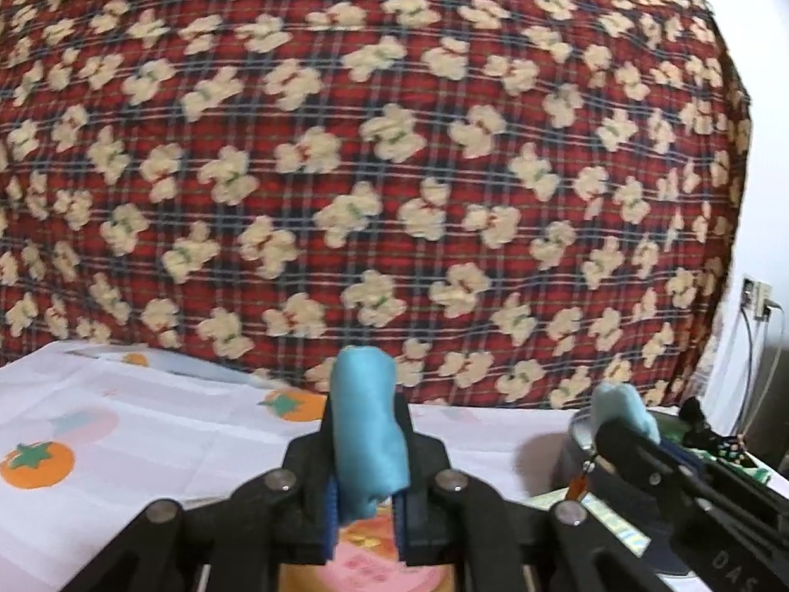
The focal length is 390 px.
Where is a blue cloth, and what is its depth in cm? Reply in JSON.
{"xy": [371, 456], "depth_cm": 7.6}
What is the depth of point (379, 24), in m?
0.42
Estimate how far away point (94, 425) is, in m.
0.33
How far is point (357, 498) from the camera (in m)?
0.08
